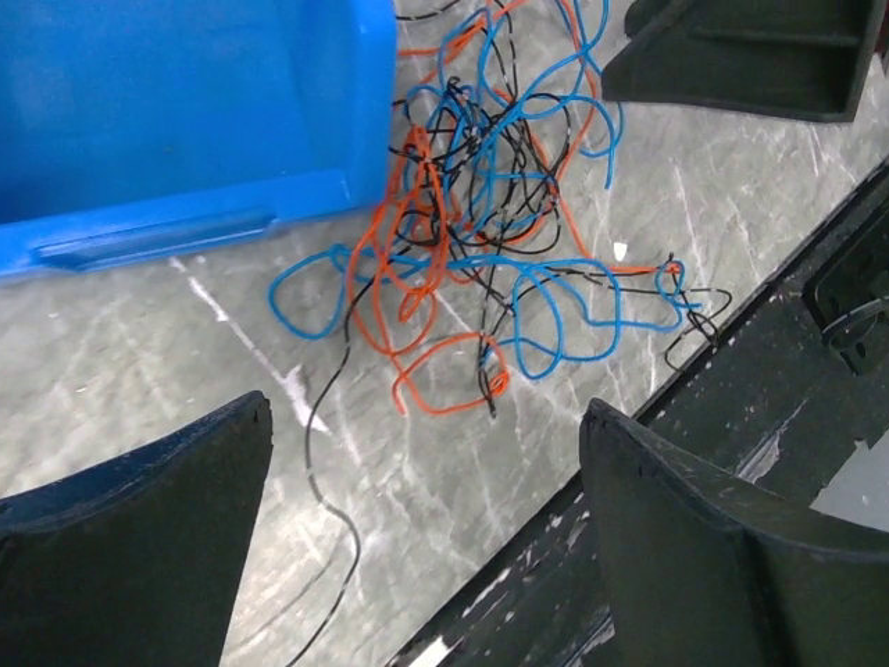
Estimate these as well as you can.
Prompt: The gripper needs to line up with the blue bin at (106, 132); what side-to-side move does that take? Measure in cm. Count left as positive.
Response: 13.1

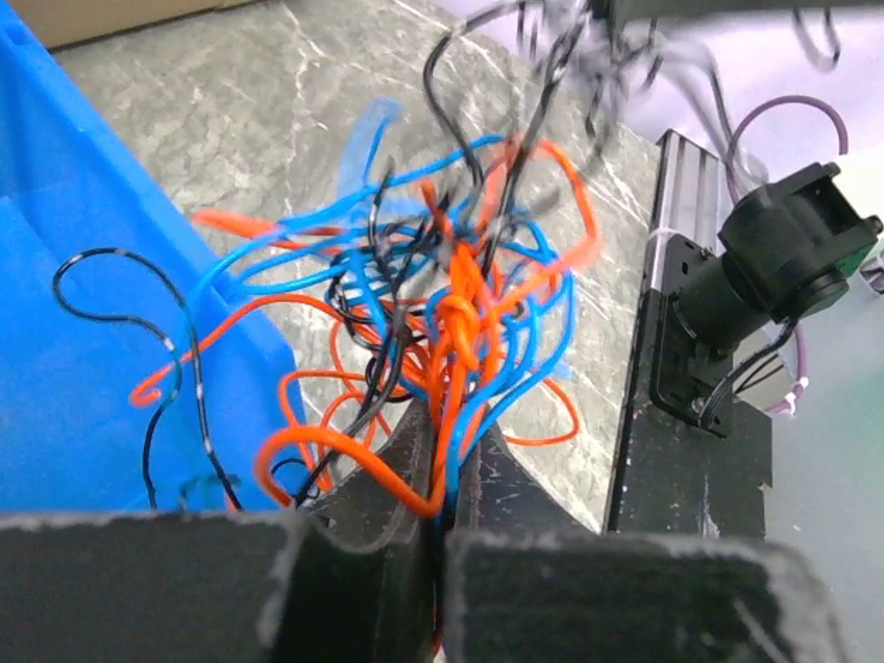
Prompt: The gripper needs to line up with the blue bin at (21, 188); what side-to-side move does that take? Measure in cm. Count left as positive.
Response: 21.8

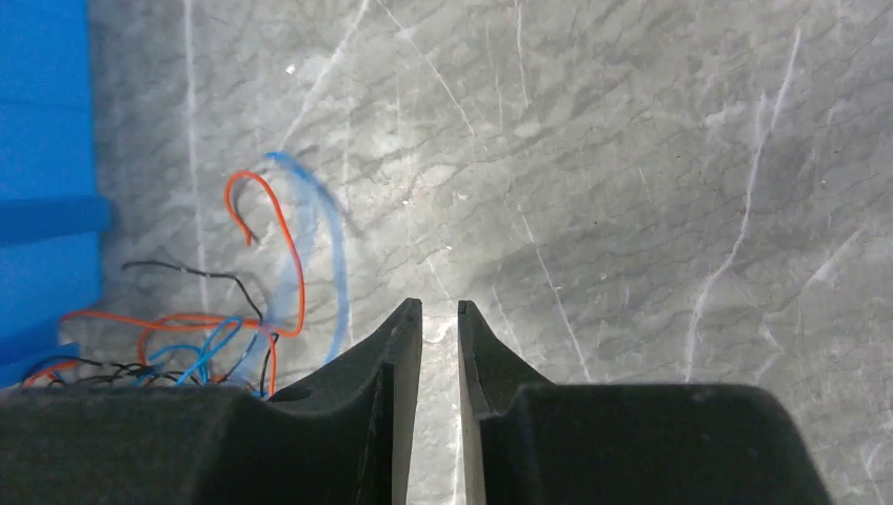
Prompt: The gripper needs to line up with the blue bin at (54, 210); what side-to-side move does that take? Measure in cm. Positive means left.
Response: 16.5

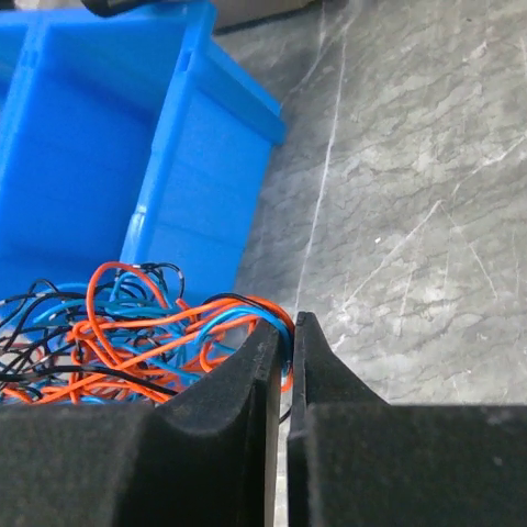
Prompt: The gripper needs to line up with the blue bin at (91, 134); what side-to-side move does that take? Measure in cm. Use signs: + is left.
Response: 16.5

